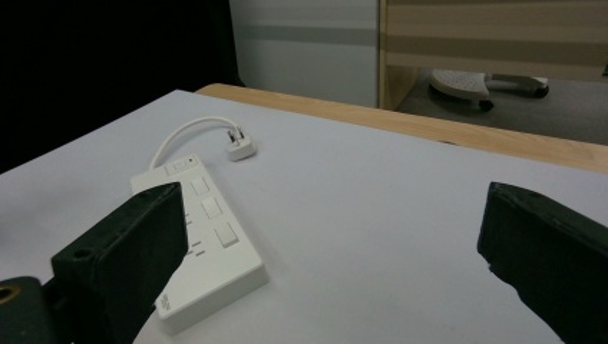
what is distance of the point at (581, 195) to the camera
It's 29.7 cm away.

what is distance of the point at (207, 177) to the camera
It's 35.8 cm away.

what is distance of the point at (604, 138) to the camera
It's 132.7 cm away.

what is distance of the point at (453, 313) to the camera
It's 22.4 cm away.

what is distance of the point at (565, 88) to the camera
It's 172.1 cm away.

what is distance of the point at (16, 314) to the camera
It's 5.0 cm away.

